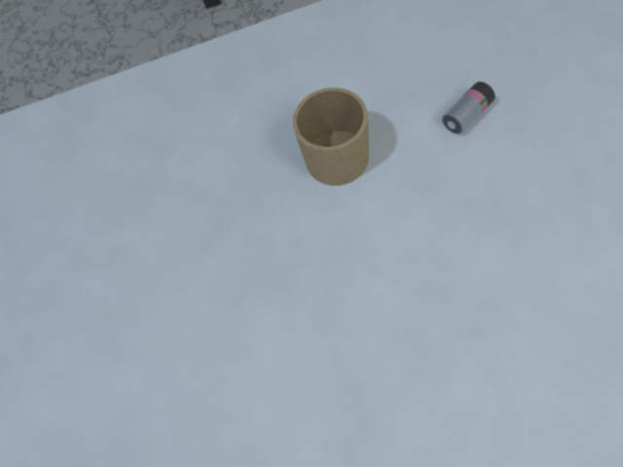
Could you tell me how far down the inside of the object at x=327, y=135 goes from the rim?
6.3 centimetres.
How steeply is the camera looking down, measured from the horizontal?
66 degrees.
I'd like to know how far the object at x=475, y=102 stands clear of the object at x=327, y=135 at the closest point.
7.7 centimetres.
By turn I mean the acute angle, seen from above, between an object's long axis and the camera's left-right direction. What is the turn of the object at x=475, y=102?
45 degrees.
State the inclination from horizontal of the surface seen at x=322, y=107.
89 degrees.
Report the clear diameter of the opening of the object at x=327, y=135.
6.0 centimetres.
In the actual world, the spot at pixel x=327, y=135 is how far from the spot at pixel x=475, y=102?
14.8 centimetres.
